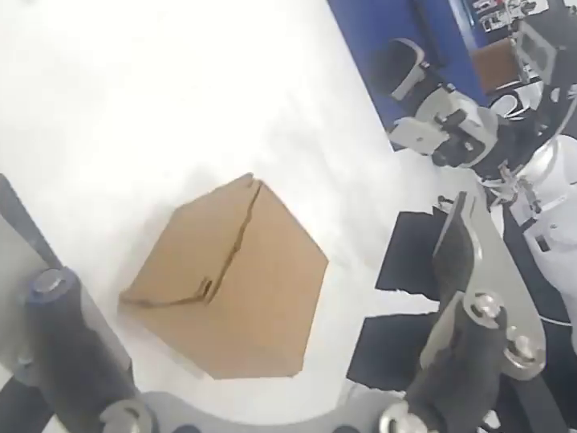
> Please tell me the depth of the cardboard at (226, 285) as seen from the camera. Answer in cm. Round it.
It's about 19 cm away.
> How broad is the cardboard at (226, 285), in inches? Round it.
Maybe 4 in.
